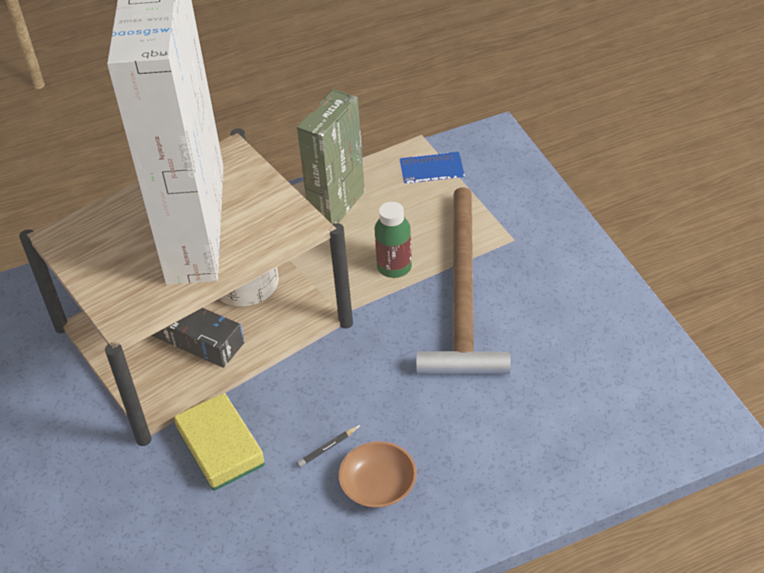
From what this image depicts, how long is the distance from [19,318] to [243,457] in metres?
0.393

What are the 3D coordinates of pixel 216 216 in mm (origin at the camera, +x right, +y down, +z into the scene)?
(-187, -79, 1335)

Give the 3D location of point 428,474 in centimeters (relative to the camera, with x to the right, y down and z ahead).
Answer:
(5.2, 21.0, 131.7)

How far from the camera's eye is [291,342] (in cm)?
144.3

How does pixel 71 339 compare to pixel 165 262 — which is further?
pixel 71 339

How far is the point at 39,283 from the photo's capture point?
1416 millimetres

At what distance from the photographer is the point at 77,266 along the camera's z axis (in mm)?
1328

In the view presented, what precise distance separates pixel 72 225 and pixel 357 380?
37.9cm

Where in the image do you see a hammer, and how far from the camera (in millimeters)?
(462,307), 1448 millimeters

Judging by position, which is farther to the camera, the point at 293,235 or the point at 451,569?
the point at 293,235

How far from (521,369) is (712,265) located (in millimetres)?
1194

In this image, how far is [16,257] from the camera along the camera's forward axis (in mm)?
2587

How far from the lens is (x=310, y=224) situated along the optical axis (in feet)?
4.450

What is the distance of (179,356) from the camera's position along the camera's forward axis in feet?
4.713

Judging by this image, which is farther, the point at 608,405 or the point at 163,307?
the point at 608,405

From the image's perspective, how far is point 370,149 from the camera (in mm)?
2774

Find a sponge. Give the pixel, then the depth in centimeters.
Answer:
[219,442], 132.8 centimeters

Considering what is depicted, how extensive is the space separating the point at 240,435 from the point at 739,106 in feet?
6.214

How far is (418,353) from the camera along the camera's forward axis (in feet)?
4.598
